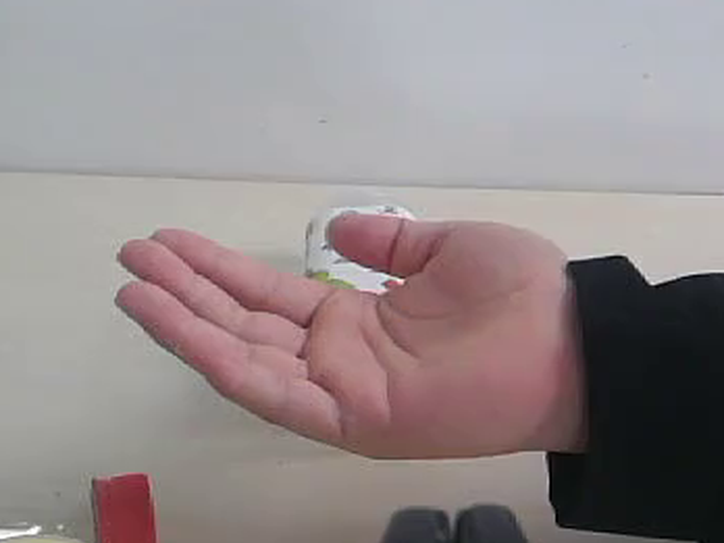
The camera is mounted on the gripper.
the point at (177, 398) distance to camera (cm): 49.1
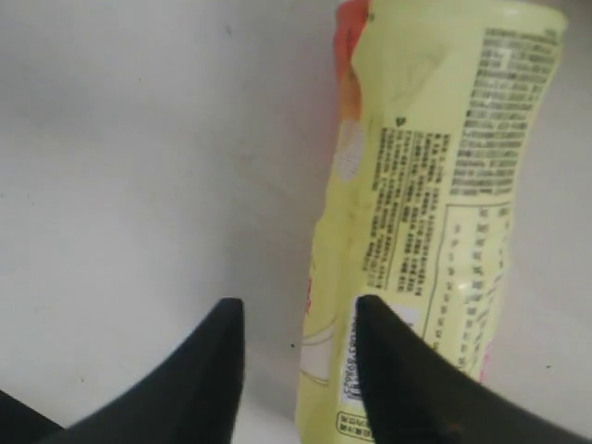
the point at (433, 427) distance to camera (cm): 6.4
